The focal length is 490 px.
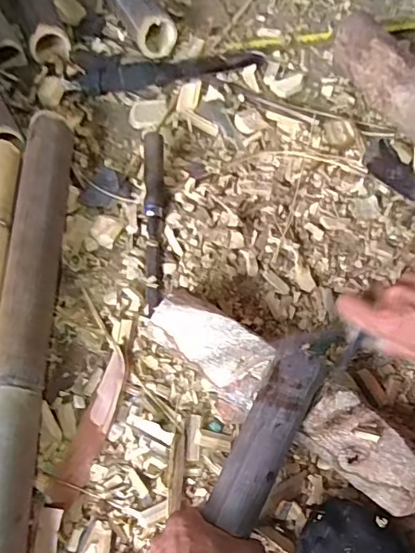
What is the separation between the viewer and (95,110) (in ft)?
2.495

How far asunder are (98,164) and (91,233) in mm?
106

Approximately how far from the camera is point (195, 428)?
518mm

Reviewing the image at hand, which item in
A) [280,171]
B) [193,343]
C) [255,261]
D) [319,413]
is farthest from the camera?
[280,171]

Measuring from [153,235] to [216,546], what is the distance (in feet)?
1.269

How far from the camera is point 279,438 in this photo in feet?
1.433

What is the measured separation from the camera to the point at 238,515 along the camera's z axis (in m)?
0.402

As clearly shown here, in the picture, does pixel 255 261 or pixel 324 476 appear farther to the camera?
pixel 255 261

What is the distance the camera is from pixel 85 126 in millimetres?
748

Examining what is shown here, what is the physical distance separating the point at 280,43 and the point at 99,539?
2.348ft

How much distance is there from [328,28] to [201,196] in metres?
0.340

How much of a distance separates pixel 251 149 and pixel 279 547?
1.649ft

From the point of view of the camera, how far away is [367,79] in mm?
718

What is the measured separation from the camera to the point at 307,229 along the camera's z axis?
65.0cm

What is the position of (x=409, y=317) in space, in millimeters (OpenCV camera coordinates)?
(177, 40, 428)

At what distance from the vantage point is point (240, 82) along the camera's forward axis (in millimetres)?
762

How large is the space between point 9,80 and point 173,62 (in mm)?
221

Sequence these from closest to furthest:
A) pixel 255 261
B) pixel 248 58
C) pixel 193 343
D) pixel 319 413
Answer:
pixel 319 413, pixel 193 343, pixel 255 261, pixel 248 58

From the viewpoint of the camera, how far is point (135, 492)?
0.490 meters

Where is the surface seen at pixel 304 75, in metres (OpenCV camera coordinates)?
(0.140, -0.264, 0.782)

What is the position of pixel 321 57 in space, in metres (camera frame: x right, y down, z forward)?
(0.165, -0.290, 0.794)

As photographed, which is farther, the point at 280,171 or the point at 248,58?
the point at 248,58

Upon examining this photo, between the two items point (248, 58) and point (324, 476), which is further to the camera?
point (248, 58)
